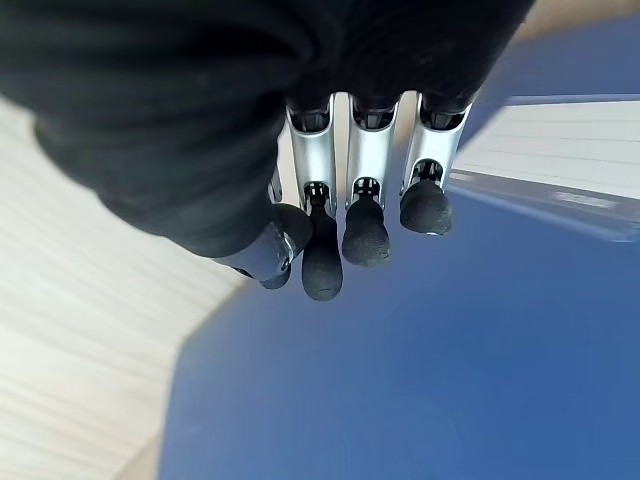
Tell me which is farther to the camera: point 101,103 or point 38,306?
point 38,306

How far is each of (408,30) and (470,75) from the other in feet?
0.078

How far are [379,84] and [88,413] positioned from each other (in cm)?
26.8

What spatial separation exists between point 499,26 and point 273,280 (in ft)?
0.292

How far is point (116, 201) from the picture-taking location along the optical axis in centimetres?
6.5

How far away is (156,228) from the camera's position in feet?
0.240

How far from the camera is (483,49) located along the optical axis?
0.066 m

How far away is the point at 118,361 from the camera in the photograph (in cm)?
21.9

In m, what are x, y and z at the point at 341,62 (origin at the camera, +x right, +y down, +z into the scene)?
(0.008, -0.040, 0.066)

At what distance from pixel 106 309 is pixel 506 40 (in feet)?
0.776

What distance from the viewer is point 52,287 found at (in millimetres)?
192

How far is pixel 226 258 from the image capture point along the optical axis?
0.085 meters

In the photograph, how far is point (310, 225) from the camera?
0.114m

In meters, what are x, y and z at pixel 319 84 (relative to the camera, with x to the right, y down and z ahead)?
(0.003, -0.041, 0.075)

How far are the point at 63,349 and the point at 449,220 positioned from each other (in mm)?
236

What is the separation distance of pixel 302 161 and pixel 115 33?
0.082 metres

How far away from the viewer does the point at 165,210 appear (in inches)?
2.59

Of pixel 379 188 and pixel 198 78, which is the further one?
pixel 379 188

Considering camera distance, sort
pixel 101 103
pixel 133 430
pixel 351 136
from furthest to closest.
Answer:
1. pixel 133 430
2. pixel 351 136
3. pixel 101 103

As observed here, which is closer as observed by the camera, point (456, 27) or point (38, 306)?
point (456, 27)

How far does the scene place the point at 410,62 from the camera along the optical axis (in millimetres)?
67

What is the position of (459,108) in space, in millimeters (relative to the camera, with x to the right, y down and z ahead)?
(45, -43, 92)

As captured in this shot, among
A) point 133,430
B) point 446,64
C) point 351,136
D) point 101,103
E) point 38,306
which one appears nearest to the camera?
point 101,103
